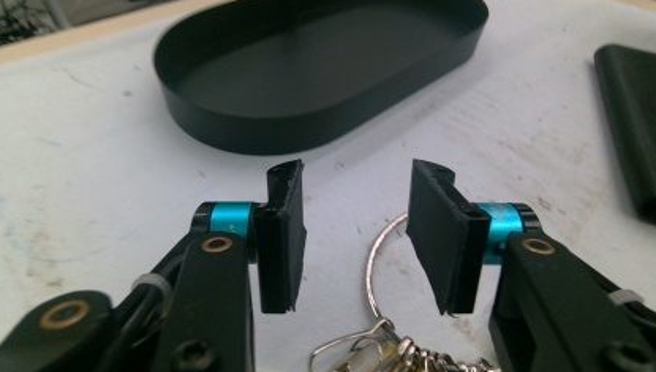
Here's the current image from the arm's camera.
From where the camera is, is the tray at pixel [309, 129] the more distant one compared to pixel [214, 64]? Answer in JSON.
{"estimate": false}

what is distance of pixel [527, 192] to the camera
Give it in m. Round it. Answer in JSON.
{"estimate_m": 0.21}

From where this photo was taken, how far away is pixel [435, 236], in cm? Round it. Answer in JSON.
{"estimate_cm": 9}

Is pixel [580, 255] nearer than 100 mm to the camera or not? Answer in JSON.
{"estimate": false}

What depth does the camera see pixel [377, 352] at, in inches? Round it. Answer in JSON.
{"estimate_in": 6}

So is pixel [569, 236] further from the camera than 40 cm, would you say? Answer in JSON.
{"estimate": false}

